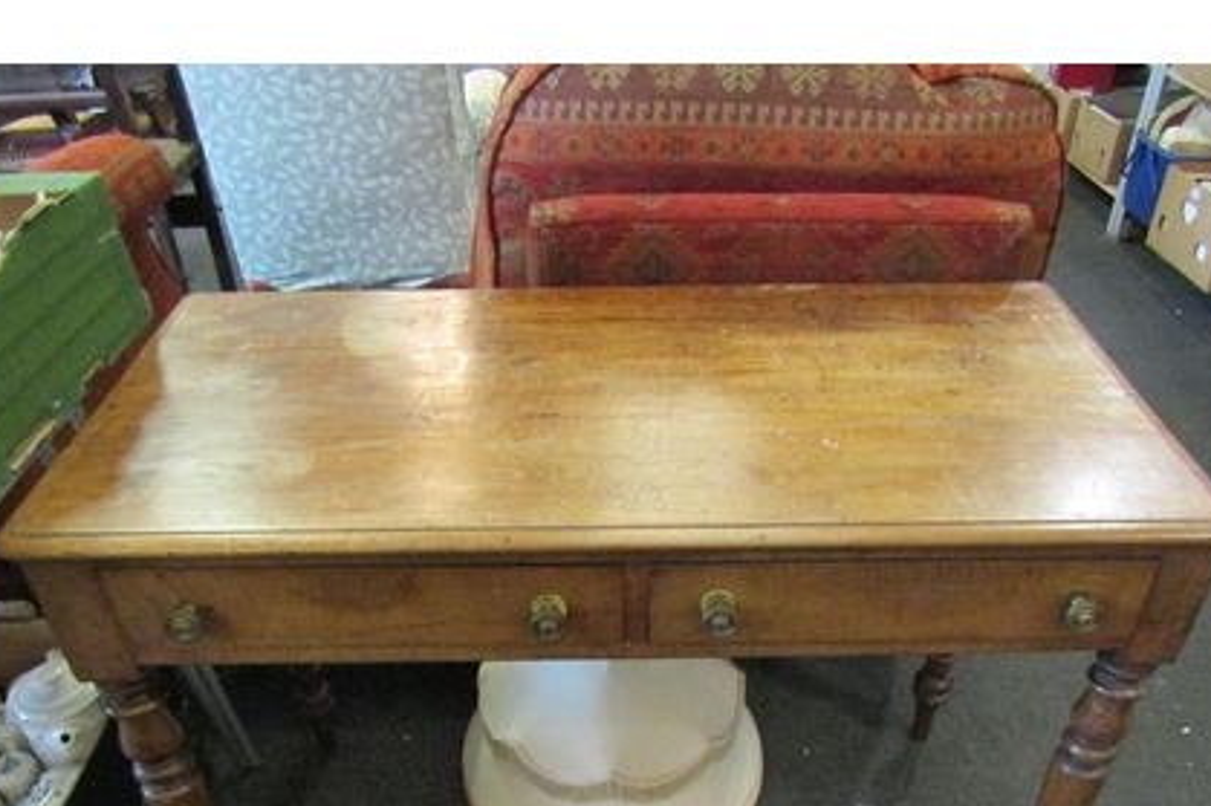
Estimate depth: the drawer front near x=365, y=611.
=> The drawer front near x=365, y=611 sits about 4.0 feet away.
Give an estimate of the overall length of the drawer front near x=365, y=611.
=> Looks like 1.5 feet.
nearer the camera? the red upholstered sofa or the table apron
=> The table apron is the nearer one.
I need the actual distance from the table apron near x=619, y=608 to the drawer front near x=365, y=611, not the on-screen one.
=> 0.8 feet or so.
